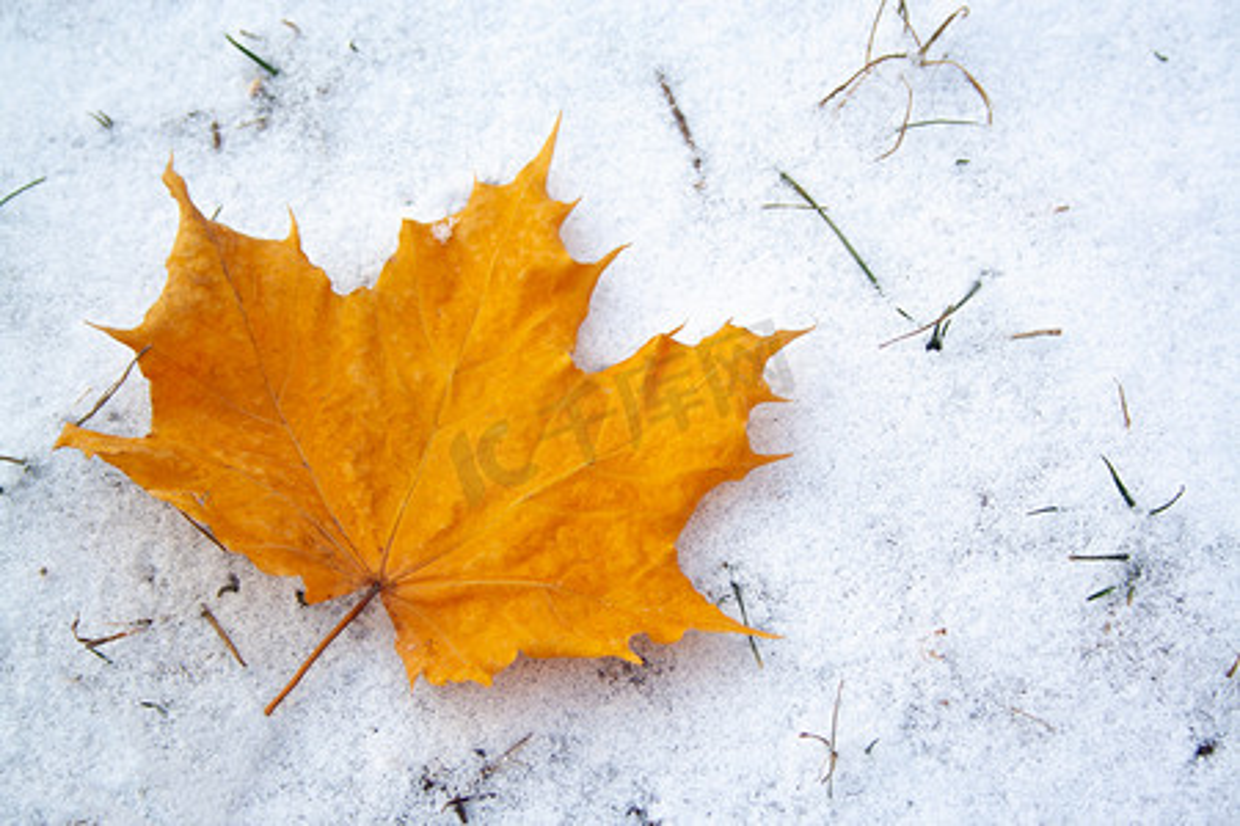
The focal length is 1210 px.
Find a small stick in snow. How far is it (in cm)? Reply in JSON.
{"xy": [830, 744], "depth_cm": 25.0}
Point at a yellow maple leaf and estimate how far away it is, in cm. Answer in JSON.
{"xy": [439, 433], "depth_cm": 23.4}
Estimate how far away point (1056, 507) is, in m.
0.261
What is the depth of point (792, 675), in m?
0.252
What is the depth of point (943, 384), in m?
0.266
